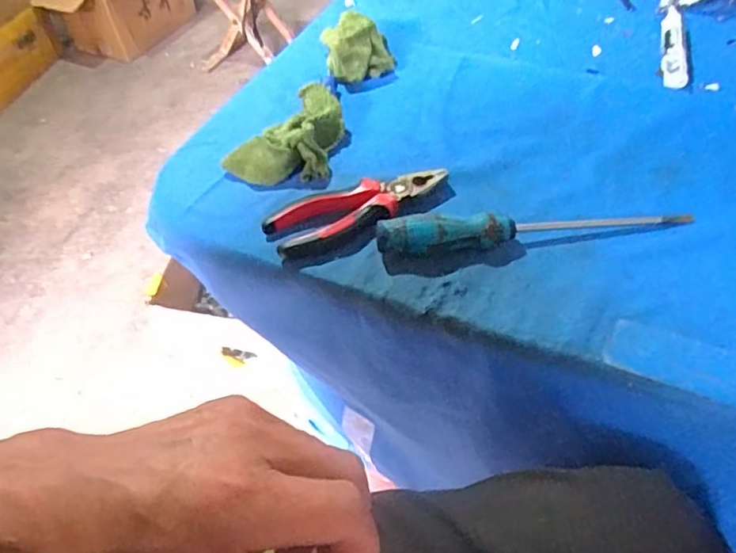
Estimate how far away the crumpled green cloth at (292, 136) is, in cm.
57.9
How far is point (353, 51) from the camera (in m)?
0.629
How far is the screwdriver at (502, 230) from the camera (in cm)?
46.5
